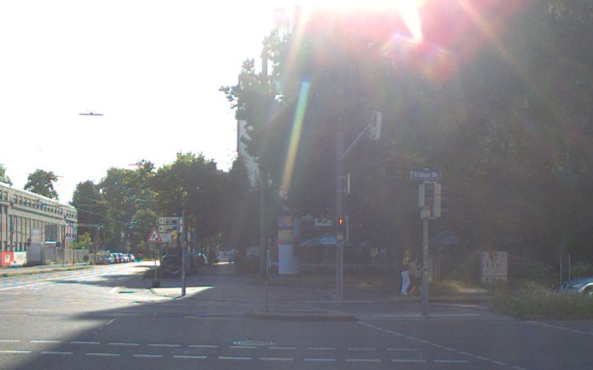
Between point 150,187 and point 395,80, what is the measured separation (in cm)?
3496

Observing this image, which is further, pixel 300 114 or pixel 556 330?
pixel 300 114

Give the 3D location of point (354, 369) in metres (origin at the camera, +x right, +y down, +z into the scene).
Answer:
(0.85, 2.56, 14.96)

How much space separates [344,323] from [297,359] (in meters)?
6.99

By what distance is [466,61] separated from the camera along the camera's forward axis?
143 feet

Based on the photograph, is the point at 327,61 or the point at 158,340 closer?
the point at 158,340

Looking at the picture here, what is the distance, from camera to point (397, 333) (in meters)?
20.7

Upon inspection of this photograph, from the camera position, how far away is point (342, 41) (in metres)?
50.5

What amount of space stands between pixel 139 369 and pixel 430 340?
7.11 metres

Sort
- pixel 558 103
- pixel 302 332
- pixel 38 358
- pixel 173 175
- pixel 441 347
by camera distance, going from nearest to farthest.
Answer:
pixel 38 358
pixel 441 347
pixel 302 332
pixel 558 103
pixel 173 175

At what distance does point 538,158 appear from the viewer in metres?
43.0

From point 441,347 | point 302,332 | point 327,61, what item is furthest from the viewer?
point 327,61

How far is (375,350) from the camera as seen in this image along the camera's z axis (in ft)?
58.1

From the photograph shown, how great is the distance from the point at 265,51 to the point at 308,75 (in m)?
5.04

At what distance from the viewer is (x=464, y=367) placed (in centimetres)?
1534

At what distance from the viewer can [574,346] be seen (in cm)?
1846

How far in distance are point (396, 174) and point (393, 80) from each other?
546 centimetres

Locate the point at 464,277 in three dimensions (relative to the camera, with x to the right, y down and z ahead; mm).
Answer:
(7947, 4203, 49063)

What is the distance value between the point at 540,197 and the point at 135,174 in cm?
4062

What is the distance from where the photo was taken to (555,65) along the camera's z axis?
43.5 metres

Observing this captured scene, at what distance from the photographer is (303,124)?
166 ft

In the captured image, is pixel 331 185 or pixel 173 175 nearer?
pixel 331 185

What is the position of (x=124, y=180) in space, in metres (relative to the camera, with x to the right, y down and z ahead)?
(-13.06, -0.34, 78.08)
